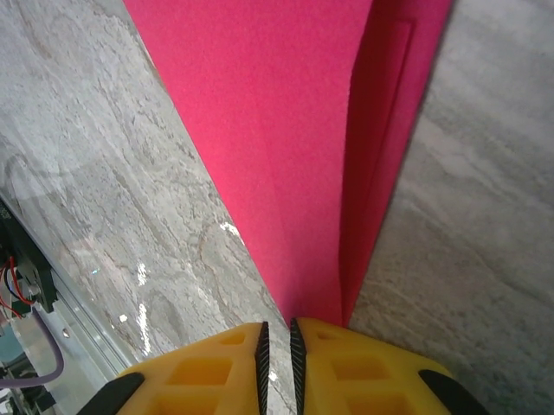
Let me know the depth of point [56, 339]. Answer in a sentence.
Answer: Point [56, 339] sits 391 millimeters from the camera.
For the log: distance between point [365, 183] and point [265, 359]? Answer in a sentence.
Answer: The estimated distance from point [265, 359] to point [365, 183] is 54 millimeters.
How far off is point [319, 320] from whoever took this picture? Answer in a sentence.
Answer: Point [319, 320] appears at a camera distance of 87 millimeters.
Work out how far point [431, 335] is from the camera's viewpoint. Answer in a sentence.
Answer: The range from the camera to point [431, 335] is 68 millimeters.
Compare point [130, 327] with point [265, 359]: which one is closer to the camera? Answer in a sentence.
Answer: In this photo, of point [130, 327] and point [265, 359], the one closer to the camera is point [265, 359].
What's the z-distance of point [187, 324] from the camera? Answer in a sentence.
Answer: From where the picture was taken, point [187, 324] is about 143 millimeters away.
